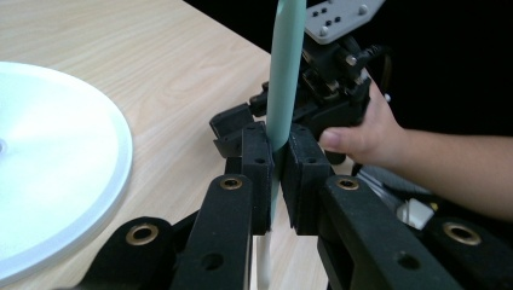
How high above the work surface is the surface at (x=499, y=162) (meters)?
about 0.12 m
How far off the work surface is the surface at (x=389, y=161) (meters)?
about 0.09 m
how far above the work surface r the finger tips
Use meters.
about 0.16 m
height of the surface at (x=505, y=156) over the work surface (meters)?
about 0.12 m
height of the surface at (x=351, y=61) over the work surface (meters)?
about 0.16 m
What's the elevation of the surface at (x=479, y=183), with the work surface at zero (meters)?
about 0.10 m
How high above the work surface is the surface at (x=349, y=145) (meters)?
about 0.10 m
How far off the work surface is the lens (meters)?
about 0.23 m
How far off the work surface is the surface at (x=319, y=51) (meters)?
about 0.15 m
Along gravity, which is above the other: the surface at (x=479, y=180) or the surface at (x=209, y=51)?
the surface at (x=479, y=180)
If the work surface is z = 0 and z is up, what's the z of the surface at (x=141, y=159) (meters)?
about 0.00 m
